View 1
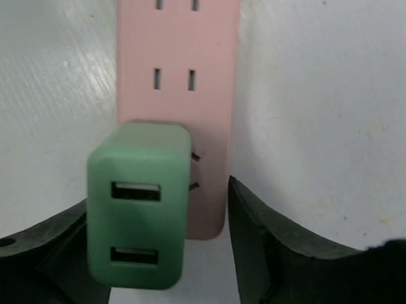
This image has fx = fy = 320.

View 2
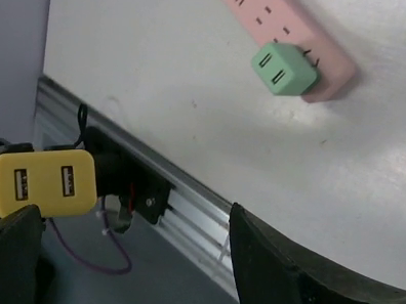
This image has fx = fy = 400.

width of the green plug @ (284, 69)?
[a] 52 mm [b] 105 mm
a
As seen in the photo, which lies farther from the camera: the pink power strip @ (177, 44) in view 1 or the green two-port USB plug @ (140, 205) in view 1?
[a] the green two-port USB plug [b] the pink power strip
b
